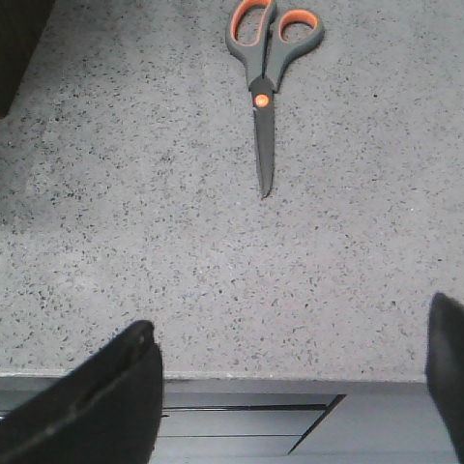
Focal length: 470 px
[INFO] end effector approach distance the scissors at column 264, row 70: 29.0 cm
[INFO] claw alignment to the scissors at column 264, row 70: left by 2.4 cm and up by 5.0 cm
